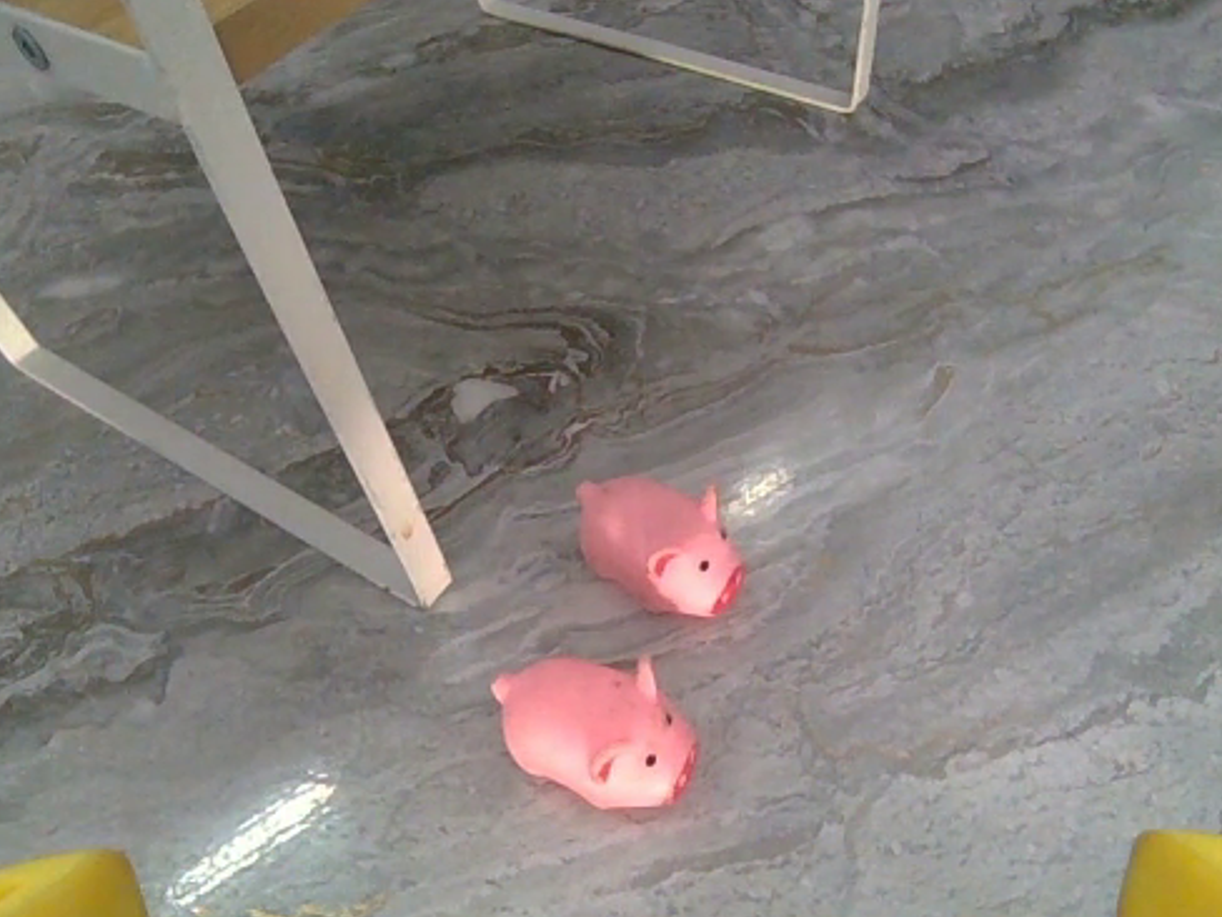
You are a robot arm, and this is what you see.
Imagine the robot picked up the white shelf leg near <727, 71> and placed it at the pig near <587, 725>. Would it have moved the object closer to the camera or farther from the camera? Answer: closer
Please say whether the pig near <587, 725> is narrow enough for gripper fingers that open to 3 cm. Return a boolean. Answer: false
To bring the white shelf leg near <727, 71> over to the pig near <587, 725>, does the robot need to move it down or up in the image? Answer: down
